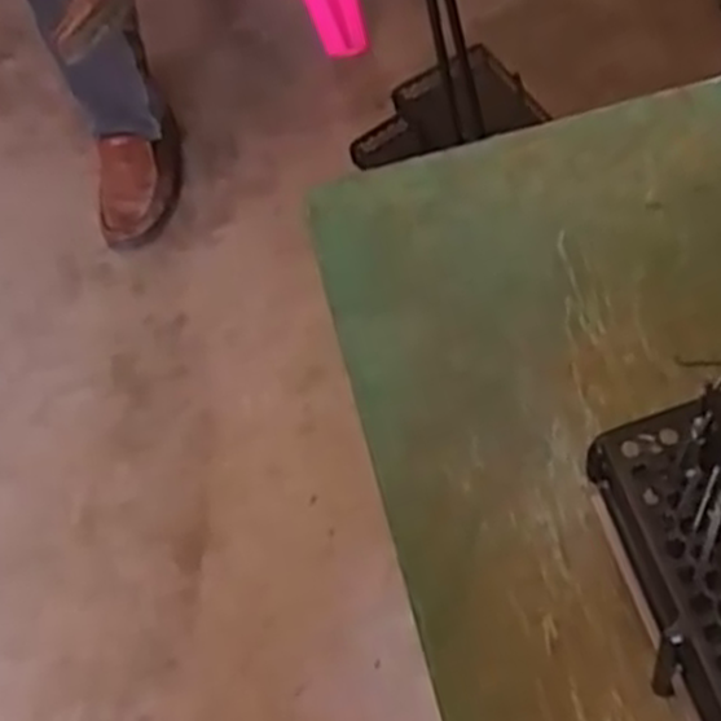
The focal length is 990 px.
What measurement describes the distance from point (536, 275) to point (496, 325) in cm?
4.5

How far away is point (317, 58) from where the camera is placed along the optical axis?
164.9 cm

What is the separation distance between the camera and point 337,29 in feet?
5.282

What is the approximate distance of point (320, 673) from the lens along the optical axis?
1085 mm

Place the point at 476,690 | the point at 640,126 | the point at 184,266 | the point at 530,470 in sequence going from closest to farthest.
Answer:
the point at 476,690
the point at 530,470
the point at 640,126
the point at 184,266

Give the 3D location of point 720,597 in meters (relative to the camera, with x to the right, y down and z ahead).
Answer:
(0.139, 0.092, 0.376)

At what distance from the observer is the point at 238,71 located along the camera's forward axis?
1.656 m

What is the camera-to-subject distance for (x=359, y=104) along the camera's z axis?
1.559m

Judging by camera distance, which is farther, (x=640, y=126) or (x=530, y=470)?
(x=640, y=126)

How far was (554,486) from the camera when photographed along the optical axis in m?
0.499

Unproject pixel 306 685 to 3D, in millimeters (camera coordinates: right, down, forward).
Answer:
(-52, 337, 1083)

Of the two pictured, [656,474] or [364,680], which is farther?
[364,680]

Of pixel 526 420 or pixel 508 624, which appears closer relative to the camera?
pixel 508 624

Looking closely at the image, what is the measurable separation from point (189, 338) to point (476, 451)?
911mm

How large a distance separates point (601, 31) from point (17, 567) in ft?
4.042

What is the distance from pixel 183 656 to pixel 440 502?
735 millimetres

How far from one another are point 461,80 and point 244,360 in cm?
48.2

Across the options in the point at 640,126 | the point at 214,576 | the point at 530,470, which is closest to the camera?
the point at 530,470

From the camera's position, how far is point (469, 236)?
593mm

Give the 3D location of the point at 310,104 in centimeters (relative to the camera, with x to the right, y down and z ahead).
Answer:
(-8.0, -41.6, 159.4)

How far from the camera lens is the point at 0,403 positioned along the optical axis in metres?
1.401

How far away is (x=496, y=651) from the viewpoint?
0.462 m

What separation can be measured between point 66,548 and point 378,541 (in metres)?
0.387
